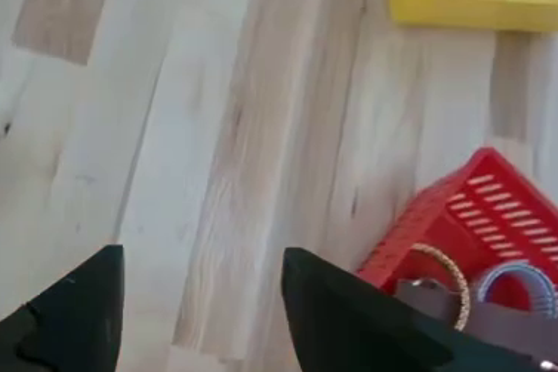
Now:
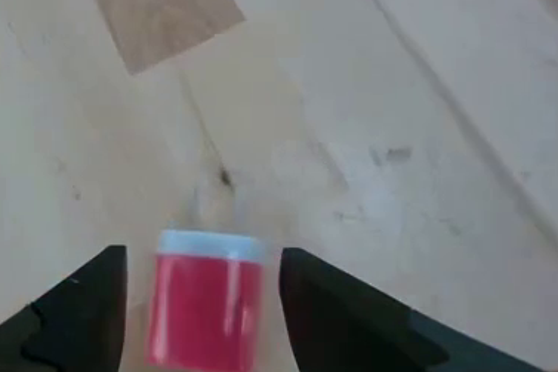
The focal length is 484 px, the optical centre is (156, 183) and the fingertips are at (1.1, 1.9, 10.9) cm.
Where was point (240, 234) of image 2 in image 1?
out of view
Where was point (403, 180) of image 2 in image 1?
[79, 192]
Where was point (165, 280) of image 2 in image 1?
out of view
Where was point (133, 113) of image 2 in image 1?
out of view
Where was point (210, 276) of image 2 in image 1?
out of view
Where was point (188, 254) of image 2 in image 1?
out of view
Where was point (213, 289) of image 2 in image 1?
out of view
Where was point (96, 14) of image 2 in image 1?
out of view
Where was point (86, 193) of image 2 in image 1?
out of view
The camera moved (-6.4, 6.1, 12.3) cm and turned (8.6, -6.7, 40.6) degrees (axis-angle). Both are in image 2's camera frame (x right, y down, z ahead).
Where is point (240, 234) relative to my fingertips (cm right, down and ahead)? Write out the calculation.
Match in image 1: out of view, so can't triangulate
Estimated depth ≈ 15.2 cm
Right of the camera = (x − centre x) × depth / focal length = (240 − 156) × 15.2 / 484 = 2.6 cm
Down from the camera = (y − centre y) × depth / focal length = (234 − 183) × 15.2 / 484 = 1.6 cm
Offset = (right, down, depth) − fingertips = (2.6, 1.6, 15.2) − (1.1, 1.9, 10.9) = (1.5, -0.3, 4.3) cm
Is that point where the fingertips would close? no
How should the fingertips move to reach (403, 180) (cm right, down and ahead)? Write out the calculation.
Match in image 1: (79, 192)
Lens distortion: small
With the camera's turn undone = (79, 192) rotated by (-8.6, 6.7, -40.6) degrees = (180, 289)
Disparity in x = 180 − 403 = -223 px
Pixels from centre = 180 − 156 = 24 px
Depth = (focal length × move right − pixels from centre × move ahead) / disparity = (484 × (-6.4) − 24 × 12.3) / (-223) = (-3097.6 − 295.2) / (-223) = -3392.8 / (-223) = 15.2 cm
Right of the camera = (x − centre x) × depth / focal length = (403 − 156) × 15.2 / 484 = 7.8 cm
Down from the camera = (y − centre y) × depth / focal length = (180 − 183) × 15.2 / 484 = -0.1 cm
Offset = (right, down, depth) − fingertips = (7.8, -0.1, 15.2) − (1.1, 1.9, 10.9) = (6.7, -2.0, 4.3) cm
Is that point where the fingertips would close? no
